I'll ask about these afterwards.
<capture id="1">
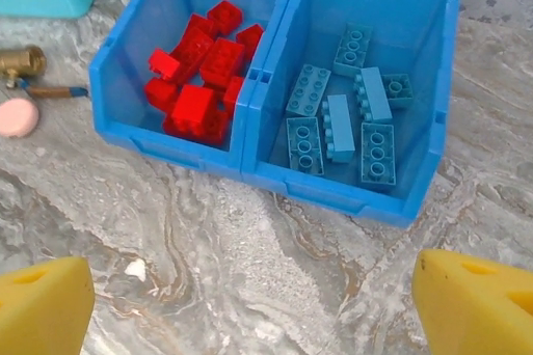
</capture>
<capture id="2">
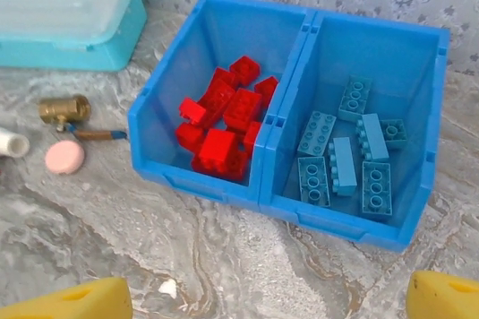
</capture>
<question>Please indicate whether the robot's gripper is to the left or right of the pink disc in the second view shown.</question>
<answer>Right.</answer>
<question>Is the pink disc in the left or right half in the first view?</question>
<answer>Left.</answer>
